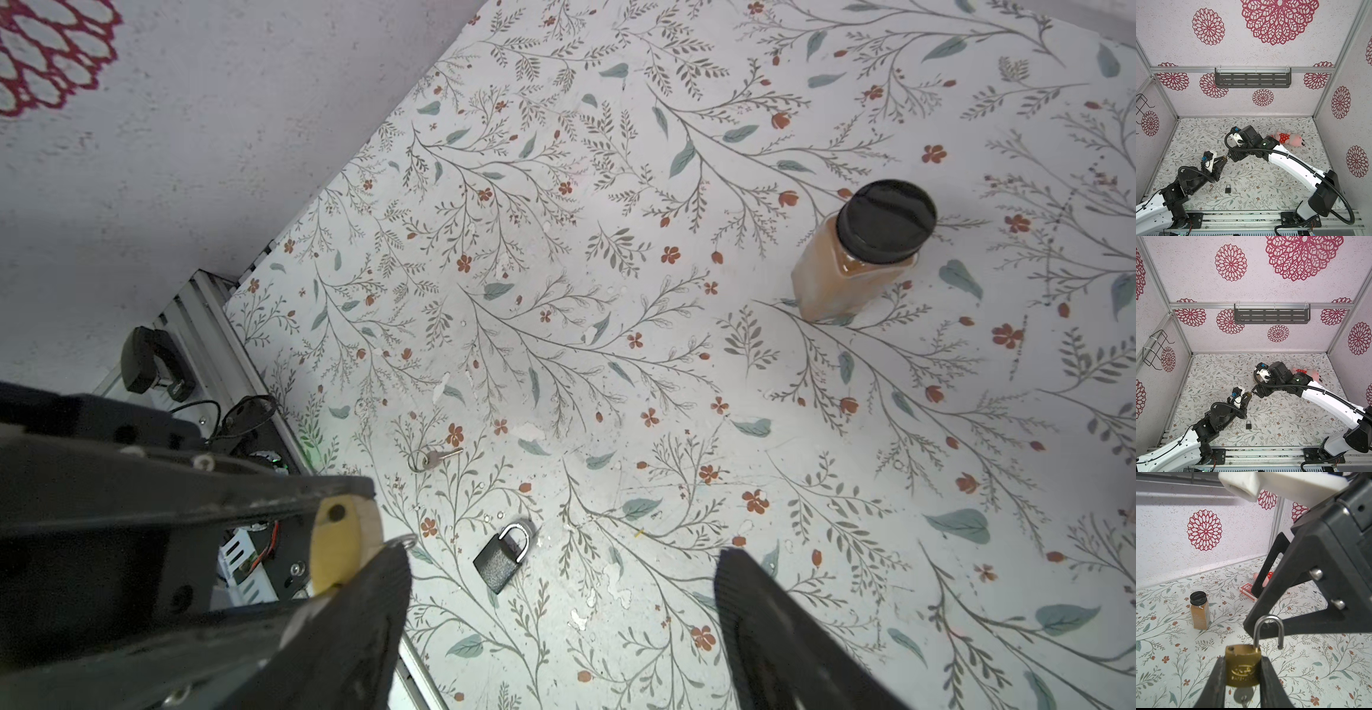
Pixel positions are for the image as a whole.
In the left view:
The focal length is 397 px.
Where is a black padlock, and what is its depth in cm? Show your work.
Pixel: (498, 558)
Opposite edges: (484, 579), (526, 528)
Apparent size = √((526 - 484)² + (579 - 528)²) = 66 px
Actual size ≈ 5.1 cm
Distance = focal length · actual size / apparent size = 397 · 5.1 / 66 = 30.7 cm
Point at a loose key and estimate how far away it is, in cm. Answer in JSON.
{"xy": [433, 459], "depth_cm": 36.7}
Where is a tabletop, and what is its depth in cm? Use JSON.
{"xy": [676, 394], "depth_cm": 32.4}
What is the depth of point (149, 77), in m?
0.395
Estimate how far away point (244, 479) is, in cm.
10.5
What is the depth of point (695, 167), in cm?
36.8
